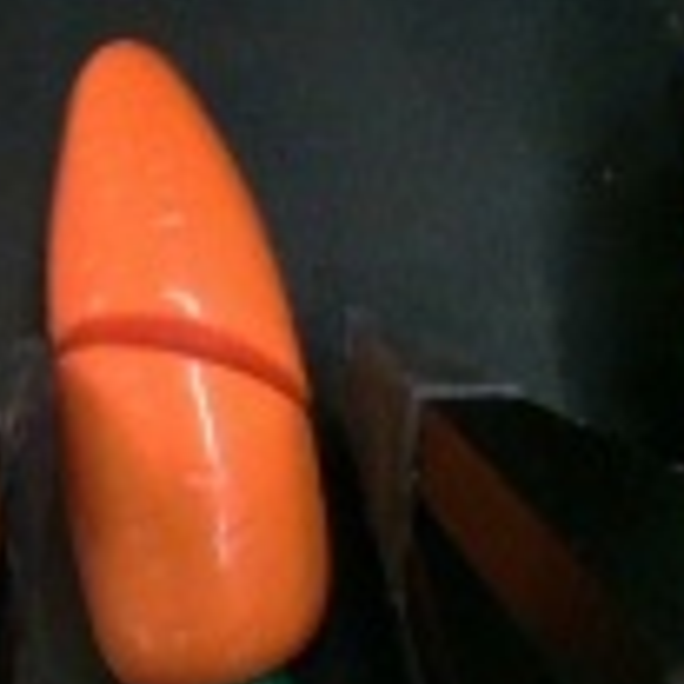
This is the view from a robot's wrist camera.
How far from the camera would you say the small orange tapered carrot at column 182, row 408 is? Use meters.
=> 0.14 m.
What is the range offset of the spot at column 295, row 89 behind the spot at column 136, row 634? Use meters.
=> 0.04 m.
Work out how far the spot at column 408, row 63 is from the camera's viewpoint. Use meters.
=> 0.18 m.
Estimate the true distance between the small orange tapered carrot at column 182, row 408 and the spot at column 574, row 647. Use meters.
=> 0.06 m.
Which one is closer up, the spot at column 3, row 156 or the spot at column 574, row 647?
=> The spot at column 574, row 647.
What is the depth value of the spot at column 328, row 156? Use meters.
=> 0.18 m.
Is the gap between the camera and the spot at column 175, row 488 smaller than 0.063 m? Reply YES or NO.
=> NO.
